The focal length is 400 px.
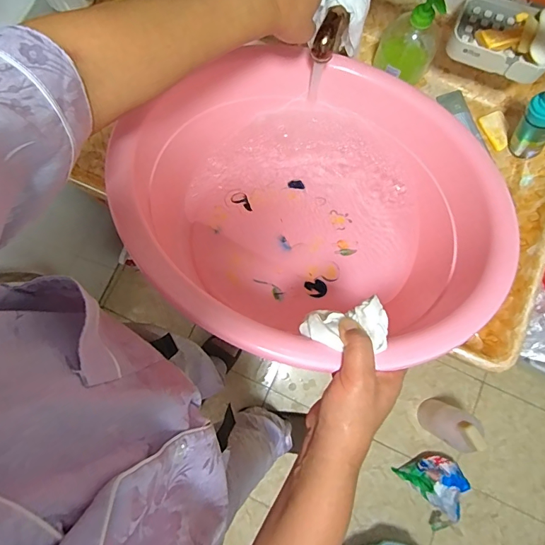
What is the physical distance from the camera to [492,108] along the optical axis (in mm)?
654

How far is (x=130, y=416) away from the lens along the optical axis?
0.906 ft

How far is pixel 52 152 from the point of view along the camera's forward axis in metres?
0.260

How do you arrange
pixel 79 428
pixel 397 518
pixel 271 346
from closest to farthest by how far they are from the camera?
pixel 79 428 → pixel 271 346 → pixel 397 518

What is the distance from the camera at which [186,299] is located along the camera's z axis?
34.9 cm

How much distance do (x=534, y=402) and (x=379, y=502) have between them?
2.041 ft

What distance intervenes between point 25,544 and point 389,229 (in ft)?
1.869

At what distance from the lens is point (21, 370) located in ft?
0.737

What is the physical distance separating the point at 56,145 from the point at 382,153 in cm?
49.5

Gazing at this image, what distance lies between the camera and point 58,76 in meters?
0.252

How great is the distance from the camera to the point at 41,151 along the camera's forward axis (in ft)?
0.826

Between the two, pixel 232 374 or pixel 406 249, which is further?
pixel 232 374

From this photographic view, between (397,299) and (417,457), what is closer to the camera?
(397,299)

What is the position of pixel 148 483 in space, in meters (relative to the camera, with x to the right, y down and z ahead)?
(-0.075, 0.125, 0.251)

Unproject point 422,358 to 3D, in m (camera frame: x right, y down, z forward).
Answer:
(0.130, 0.073, 0.359)

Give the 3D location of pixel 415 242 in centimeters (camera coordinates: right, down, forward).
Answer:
(21.9, -4.8, 61.2)

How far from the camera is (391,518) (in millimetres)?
1362

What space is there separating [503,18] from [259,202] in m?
0.439

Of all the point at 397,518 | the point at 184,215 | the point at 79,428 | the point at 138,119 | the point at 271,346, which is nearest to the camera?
the point at 79,428

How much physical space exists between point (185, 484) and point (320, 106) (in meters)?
0.531

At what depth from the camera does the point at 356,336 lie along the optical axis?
332 millimetres

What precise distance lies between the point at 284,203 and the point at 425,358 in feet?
1.169

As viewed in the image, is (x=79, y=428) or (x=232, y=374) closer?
(x=79, y=428)
